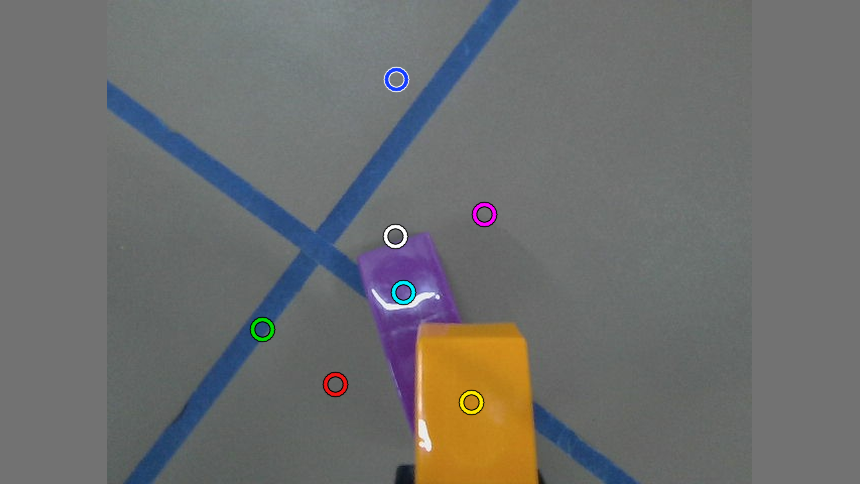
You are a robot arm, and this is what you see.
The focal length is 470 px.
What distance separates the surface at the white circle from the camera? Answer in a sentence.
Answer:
The image puts the surface at the white circle at a depth of 204 mm.
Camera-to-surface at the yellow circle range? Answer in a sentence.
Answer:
The camera is separated from the surface at the yellow circle by 130 mm.
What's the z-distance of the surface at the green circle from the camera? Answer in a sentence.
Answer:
From the lens, the surface at the green circle is about 204 mm away.
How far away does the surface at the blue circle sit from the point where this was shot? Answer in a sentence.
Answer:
The camera is separated from the surface at the blue circle by 204 mm.
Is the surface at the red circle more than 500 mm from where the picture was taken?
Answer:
nope
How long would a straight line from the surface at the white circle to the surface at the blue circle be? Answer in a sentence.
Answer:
Going straight from the surface at the white circle to the surface at the blue circle covers 69 mm.
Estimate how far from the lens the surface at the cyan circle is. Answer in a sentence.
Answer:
In camera coordinates, the surface at the cyan circle has a depth of 187 mm.
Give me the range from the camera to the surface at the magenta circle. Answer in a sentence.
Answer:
Along the camera's viewing axis, the surface at the magenta circle is 204 mm out.
